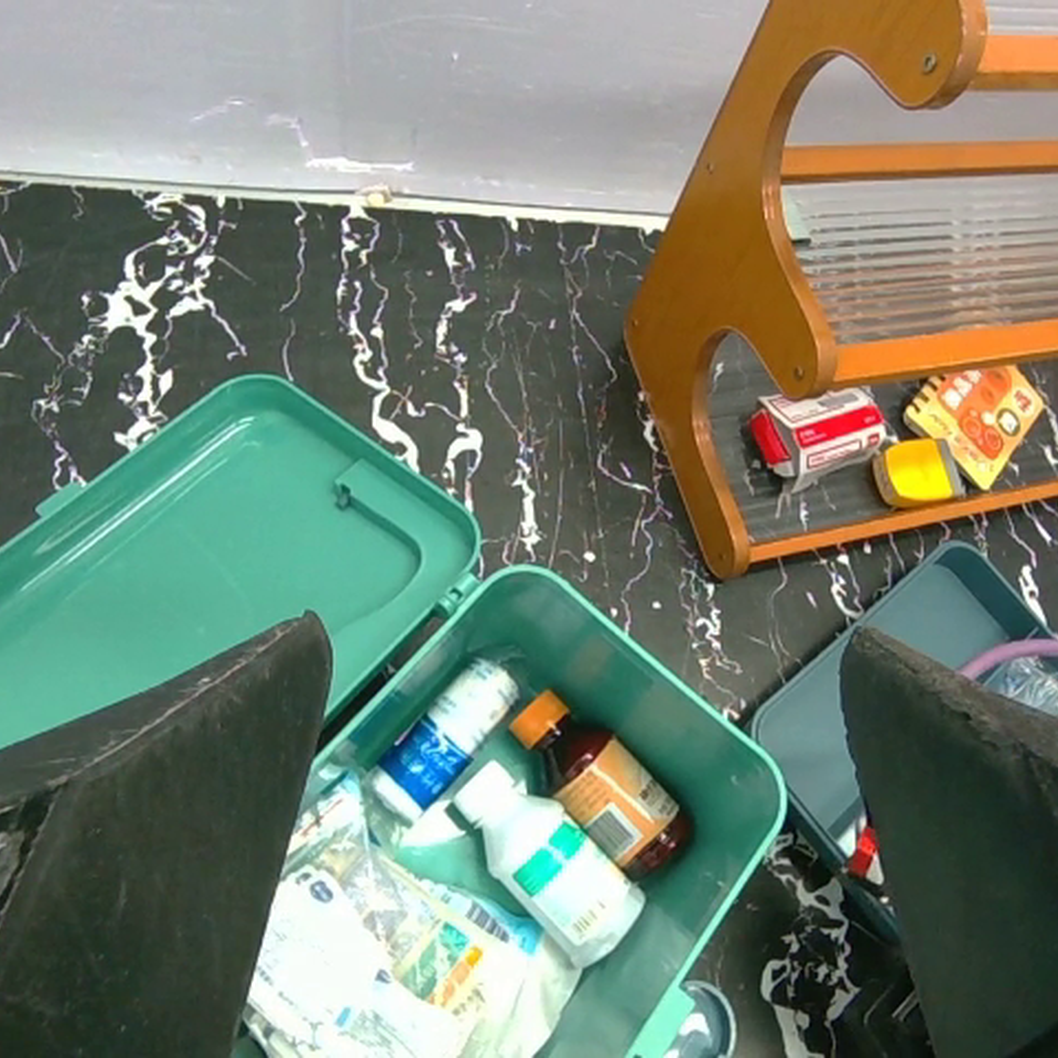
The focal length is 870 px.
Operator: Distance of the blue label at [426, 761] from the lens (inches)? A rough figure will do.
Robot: Roughly 16 inches.
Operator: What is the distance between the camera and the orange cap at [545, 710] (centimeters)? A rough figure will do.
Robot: Roughly 43 centimeters.
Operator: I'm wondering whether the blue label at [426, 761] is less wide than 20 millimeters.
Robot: No.
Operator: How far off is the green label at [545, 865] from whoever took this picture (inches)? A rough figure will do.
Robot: Roughly 15 inches.
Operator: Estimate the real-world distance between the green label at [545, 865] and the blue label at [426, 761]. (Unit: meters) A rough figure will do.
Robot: Roughly 0.07 meters.
